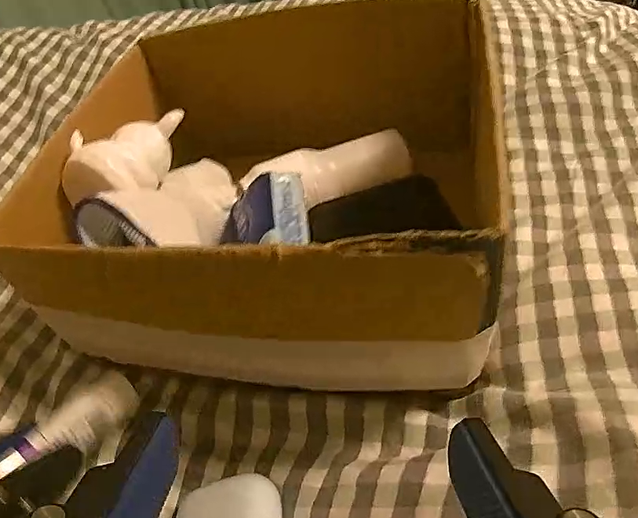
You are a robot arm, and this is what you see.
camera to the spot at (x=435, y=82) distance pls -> about 0.273 m
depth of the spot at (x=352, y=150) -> about 0.274 m
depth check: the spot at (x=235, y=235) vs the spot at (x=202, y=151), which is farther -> the spot at (x=202, y=151)
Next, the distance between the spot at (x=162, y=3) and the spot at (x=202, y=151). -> about 1.867 m
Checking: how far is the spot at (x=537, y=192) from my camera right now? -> about 0.266 m
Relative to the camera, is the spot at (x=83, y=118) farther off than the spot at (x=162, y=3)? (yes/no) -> no
